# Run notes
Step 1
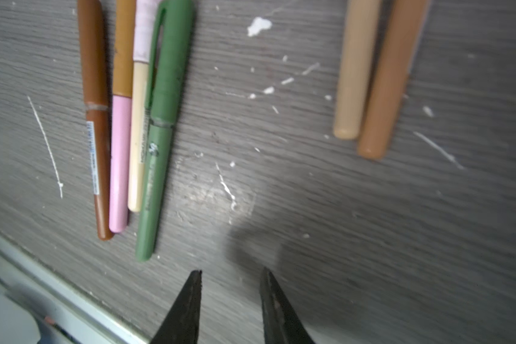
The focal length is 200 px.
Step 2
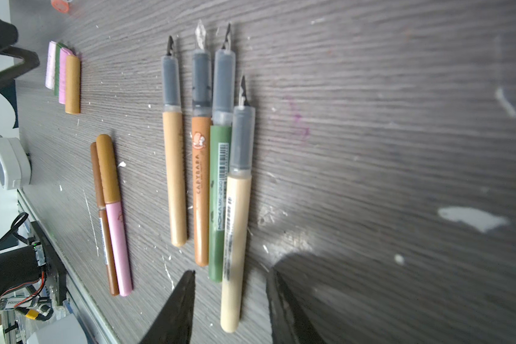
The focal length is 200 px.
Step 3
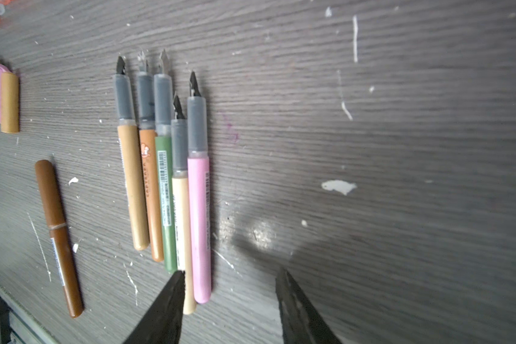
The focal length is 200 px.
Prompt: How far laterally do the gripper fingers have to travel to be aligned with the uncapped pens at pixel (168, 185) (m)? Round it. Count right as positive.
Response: -0.04

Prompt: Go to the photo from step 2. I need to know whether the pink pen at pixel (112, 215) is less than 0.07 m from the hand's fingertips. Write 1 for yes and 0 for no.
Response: 0

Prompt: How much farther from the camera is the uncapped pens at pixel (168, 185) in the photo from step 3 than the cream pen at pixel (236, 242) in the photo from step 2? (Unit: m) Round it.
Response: 0.02

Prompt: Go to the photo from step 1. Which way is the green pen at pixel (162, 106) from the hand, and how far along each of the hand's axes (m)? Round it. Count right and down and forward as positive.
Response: (-0.04, -0.06, 0.05)

